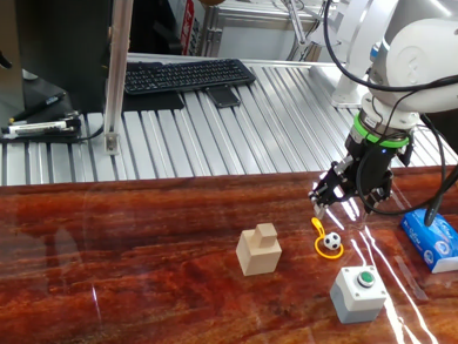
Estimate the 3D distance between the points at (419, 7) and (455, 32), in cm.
15.5
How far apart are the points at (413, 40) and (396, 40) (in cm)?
2.6
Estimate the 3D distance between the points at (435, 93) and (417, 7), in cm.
17.2
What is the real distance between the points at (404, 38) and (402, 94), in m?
0.060
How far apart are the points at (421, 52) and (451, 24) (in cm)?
4.0
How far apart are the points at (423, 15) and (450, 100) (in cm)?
16.5
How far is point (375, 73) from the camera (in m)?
0.748
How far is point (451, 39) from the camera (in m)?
0.517
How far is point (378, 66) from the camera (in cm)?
74.0
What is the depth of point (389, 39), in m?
0.717
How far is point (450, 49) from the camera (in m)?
0.517
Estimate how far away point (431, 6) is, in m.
0.642
